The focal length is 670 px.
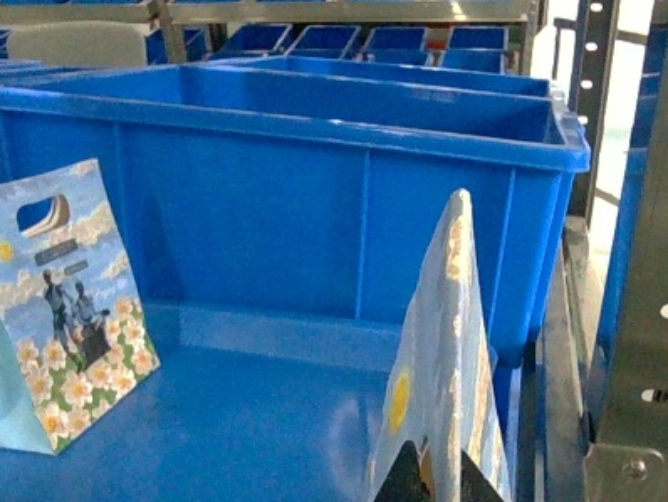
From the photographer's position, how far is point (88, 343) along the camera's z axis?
1.422ft

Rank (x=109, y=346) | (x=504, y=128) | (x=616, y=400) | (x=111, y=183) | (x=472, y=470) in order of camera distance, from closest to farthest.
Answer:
(x=472, y=470), (x=616, y=400), (x=109, y=346), (x=111, y=183), (x=504, y=128)

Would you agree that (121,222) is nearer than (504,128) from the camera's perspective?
Yes

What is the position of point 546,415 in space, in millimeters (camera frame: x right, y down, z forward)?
(128, 99, 392)

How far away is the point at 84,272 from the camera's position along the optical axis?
43.7cm

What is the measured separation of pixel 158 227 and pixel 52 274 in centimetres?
12.6

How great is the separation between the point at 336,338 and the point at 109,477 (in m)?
0.189

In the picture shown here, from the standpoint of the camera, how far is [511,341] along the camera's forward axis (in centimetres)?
48.6

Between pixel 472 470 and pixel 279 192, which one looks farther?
pixel 279 192

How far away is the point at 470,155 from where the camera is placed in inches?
17.47

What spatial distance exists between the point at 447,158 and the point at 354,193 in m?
0.069

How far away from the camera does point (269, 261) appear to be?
0.514m

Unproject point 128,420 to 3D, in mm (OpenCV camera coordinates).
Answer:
(-131, 109, 431)

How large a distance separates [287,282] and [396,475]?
43.4cm

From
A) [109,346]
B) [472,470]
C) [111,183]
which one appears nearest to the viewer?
[472,470]

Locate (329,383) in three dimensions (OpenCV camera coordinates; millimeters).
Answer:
(-2, 96, 478)

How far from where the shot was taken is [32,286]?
0.395 m

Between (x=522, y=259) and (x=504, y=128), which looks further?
(x=504, y=128)

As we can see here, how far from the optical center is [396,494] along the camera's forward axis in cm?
8.1

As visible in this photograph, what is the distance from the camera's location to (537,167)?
1.437 feet

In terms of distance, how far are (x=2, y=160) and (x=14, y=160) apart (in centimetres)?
1.3

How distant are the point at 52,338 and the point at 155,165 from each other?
0.160 m

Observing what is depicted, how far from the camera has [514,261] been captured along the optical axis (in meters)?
0.466
